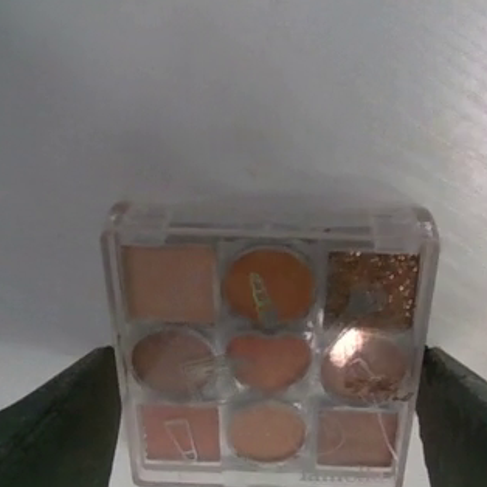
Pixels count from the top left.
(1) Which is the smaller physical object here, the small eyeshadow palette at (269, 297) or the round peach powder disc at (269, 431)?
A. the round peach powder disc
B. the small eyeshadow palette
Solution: A
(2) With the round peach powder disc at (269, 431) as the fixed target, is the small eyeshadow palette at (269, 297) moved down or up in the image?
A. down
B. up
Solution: A
